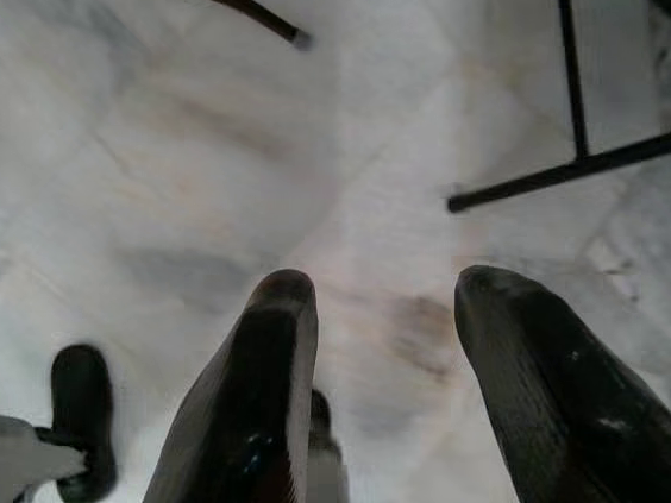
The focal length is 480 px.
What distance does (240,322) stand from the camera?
0.074m

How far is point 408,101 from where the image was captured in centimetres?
70.4

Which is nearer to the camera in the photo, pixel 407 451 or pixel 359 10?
pixel 407 451

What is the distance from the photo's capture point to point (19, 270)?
0.635 metres

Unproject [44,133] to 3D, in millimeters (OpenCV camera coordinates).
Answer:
(-403, -163, 664)

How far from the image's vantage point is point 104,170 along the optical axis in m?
0.661

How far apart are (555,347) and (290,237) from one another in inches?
23.87

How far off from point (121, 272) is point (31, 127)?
0.243m

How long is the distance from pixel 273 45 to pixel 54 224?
39.4 centimetres

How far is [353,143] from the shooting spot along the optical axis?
0.687 meters

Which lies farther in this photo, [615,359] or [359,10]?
[359,10]

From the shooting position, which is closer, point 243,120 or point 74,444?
point 74,444

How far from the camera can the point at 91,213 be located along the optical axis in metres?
0.651

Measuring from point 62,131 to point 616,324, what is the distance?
32.60 inches

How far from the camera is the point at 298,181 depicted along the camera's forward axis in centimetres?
67.4

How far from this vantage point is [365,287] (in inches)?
26.05

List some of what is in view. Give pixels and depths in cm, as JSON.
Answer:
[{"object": "pale marble floor", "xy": [135, 125], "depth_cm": 67.1}]

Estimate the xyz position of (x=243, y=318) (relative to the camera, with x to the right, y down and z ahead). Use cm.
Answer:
(-1.4, 1.1, 7.5)
